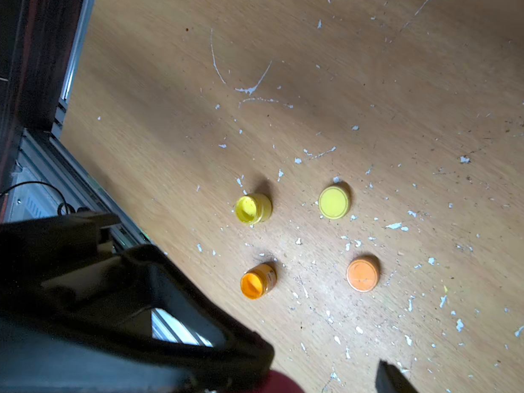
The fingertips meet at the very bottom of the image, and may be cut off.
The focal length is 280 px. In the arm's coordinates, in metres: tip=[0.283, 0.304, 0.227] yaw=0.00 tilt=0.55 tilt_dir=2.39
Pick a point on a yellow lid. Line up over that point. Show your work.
Yellow lid: at (334, 202)
Where the gripper would land: (286, 382)
Gap right in the image: about -0.040 m, ignoring height (the point only appears right of the landing spot because of the viewpoint)
Gap up in the image: about 0.048 m
Image right, in the arm's axes = (cos(yaw), sin(yaw)) = (cos(0.00), sin(0.00)) = (1.000, 0.000)
Image up, in the arm's axes = (-sin(yaw), cos(yaw)) = (0.000, 1.000)
Move = gap right * image right + gap up * image up = -0.040 * (1.000, 0.000) + 0.048 * (0.000, 1.000) = (-0.040, 0.048) m
Target = tip + move = (0.283, 0.304) + (-0.040, 0.048) = (0.243, 0.352) m
Distance to move = sqrt((-0.040)^2 + 0.048^2) = 0.062 m
Already lined up (within 0.02 m)? 0.062 >= 0.02, so no
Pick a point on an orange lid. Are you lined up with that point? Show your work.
Orange lid: at (362, 274)
Where the gripper would land: (286, 382)
Gap right in the image: about -0.008 m, ignoring height (the point only appears right of the landing spot because of the viewpoint)
Gap up in the image: about -0.020 m, ignoring height (the point only appears above the landing spot because of the viewpoint)
Image right, in the arm's axes = (cos(yaw), sin(yaw)) = (cos(0.00), sin(0.00)) = (1.000, 0.000)
Image up, in the arm's axes = (-sin(yaw), cos(yaw)) = (0.000, 1.000)
Move = gap right * image right + gap up * image up = -0.008 * (1.000, 0.000) + (-0.020) * (0.000, 1.000) = (-0.008, -0.020) m
Target = tip + move = (0.283, 0.304) + (-0.008, -0.020) = (0.275, 0.284) m
Distance to move = sqrt((-0.008)^2 + (-0.020)^2) = 0.022 m
Lined up (within 0.02 m)? 0.022 >= 0.02, so no
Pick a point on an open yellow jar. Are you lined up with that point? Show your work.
Open yellow jar: at (253, 209)
Where the gripper would land: (286, 382)
Gap right in the image: about -0.130 m
Gap up in the image: about 0.039 m
Image right, in the arm's axes = (cos(yaw), sin(yaw)) = (cos(0.00), sin(0.00)) = (1.000, 0.000)
Image up, in the arm's axes = (-sin(yaw), cos(yaw)) = (0.000, 1.000)
Move = gap right * image right + gap up * image up = -0.130 * (1.000, 0.000) + 0.039 * (0.000, 1.000) = (-0.130, 0.039) m
Target = tip + move = (0.283, 0.304) + (-0.130, 0.039) = (0.153, 0.343) m
Distance to move = sqrt((-0.130)^2 + 0.039^2) = 0.136 m
Lined up (within 0.02 m)? 0.136 >= 0.02, so no
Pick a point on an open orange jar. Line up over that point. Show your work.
Open orange jar: at (257, 281)
Where the gripper would land: (286, 382)
Gap right in the image: about -0.121 m
Gap up in the image: about -0.036 m, ignoring height (the point only appears above the landing spot because of the viewpoint)
Image right, in the arm's axes = (cos(yaw), sin(yaw)) = (cos(0.00), sin(0.00)) = (1.000, 0.000)
Image up, in the arm's axes = (-sin(yaw), cos(yaw)) = (0.000, 1.000)
Move = gap right * image right + gap up * image up = -0.121 * (1.000, 0.000) + (-0.036) * (0.000, 1.000) = (-0.121, -0.036) m
Target = tip + move = (0.283, 0.304) + (-0.121, -0.036) = (0.162, 0.268) m
Distance to move = sqrt((-0.121)^2 + (-0.036)^2) = 0.126 m
Already lined up (within 0.02 m)? 0.126 >= 0.02, so no
